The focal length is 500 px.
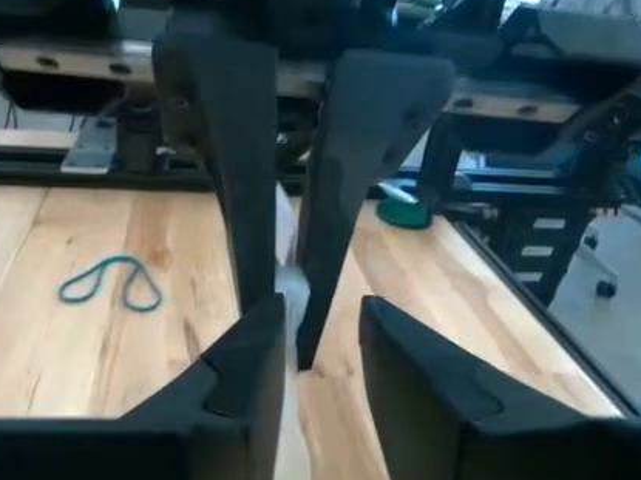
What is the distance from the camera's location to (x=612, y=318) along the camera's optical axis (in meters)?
1.75

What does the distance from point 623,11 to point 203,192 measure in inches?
72.85

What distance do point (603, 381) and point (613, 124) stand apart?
408 millimetres

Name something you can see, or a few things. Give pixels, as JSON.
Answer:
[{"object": "teal rubber band", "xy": [119, 258]}]

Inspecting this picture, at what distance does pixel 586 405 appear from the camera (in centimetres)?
37.0

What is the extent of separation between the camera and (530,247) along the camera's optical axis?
702mm

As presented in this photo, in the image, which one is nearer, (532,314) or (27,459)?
(27,459)

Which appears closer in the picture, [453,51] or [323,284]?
[323,284]

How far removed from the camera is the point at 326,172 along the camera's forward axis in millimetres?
126

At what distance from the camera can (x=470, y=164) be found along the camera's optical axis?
736mm

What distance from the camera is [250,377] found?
0.222 ft

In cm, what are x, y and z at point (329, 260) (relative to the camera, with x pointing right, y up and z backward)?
(0.2, -0.5, -12.3)

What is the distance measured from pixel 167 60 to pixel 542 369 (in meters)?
0.37

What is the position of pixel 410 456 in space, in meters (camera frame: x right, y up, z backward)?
(0.014, -0.033, -0.079)

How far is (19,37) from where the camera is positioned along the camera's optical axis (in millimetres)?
128

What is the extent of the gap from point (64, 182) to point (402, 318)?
1.751ft

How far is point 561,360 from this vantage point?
1.341 ft

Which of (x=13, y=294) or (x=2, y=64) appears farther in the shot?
(x=13, y=294)
